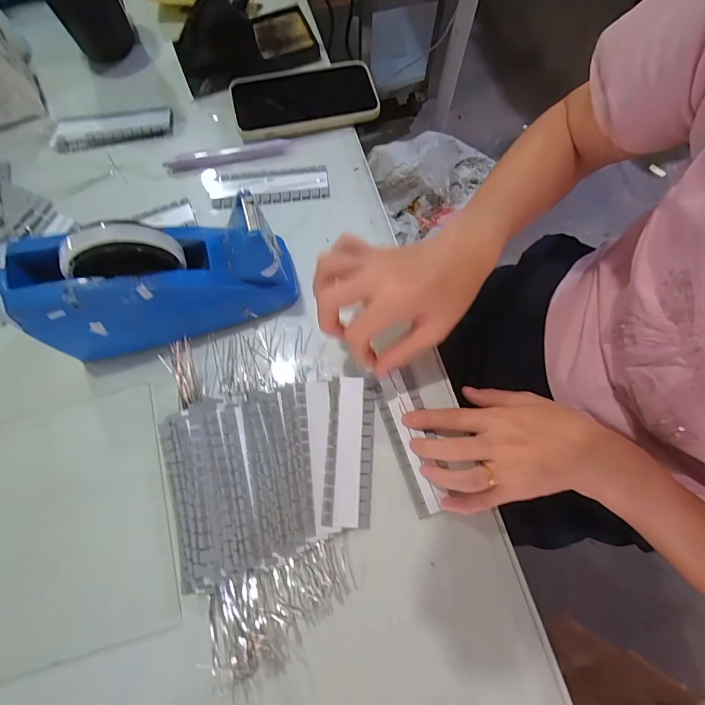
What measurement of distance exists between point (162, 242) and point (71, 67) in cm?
37.1

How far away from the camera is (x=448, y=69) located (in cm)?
106.2

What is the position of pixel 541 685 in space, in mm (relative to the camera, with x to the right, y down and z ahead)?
(141, 248, 288)

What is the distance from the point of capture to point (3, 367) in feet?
1.189

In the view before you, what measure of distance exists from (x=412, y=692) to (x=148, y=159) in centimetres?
55.6

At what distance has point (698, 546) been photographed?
0.934ft

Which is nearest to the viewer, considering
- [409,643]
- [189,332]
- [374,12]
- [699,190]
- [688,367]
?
[699,190]

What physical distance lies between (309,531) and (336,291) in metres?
0.191

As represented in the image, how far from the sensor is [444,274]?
0.920 ft

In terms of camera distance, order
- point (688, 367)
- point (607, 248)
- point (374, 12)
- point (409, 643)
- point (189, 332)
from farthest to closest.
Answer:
point (374, 12)
point (607, 248)
point (189, 332)
point (409, 643)
point (688, 367)

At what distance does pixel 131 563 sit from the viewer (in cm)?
31.9

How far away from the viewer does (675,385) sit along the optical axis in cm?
27.6

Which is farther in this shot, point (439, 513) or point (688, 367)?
point (439, 513)

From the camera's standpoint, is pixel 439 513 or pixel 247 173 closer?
pixel 439 513

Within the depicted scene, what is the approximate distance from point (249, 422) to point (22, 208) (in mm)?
340

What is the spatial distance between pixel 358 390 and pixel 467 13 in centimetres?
104.0

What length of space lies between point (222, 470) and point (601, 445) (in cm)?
29.8

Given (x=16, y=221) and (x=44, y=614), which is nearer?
(x=44, y=614)

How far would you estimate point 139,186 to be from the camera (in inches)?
16.47

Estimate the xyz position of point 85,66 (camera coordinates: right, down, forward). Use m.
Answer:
(-0.321, -0.343, 0.464)

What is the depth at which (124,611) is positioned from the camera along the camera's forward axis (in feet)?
1.007

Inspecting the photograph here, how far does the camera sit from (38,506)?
32.9 centimetres

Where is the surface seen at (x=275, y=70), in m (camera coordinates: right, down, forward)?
(-0.090, -0.329, 0.450)
